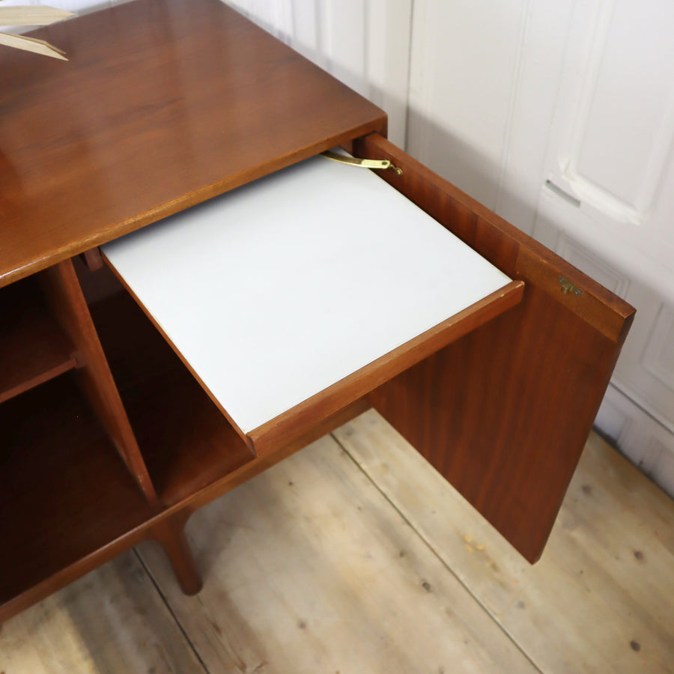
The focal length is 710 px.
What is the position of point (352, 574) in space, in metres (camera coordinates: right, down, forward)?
(0.02, 0.36, 1.09)

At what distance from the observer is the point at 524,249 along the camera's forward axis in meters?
0.71

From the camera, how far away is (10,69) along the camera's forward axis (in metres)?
0.90

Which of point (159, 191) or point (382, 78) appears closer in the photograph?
point (159, 191)

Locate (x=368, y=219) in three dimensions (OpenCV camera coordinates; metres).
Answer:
(0.03, -0.13, 0.77)

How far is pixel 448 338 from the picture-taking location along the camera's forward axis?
2.16 feet

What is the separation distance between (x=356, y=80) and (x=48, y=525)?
0.84m

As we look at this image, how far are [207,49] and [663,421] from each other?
0.86m

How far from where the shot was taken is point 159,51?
937 millimetres

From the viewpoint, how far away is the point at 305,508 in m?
1.16

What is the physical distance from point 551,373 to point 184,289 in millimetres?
401

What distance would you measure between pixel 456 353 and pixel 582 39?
0.43 metres

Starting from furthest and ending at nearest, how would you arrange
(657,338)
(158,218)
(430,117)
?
(430,117) → (657,338) → (158,218)

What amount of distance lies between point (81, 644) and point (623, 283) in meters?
0.94

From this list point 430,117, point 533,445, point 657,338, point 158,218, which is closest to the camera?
point 158,218

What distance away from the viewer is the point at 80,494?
94 centimetres

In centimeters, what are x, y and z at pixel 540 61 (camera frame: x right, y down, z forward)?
(28, -38, 97)

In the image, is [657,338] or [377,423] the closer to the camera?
[657,338]

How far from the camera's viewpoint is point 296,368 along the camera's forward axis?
62cm

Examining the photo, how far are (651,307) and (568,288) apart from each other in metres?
0.39

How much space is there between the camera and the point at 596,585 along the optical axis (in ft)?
3.49

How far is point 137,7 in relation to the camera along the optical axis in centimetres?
102

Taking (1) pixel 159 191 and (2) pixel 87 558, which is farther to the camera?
(2) pixel 87 558
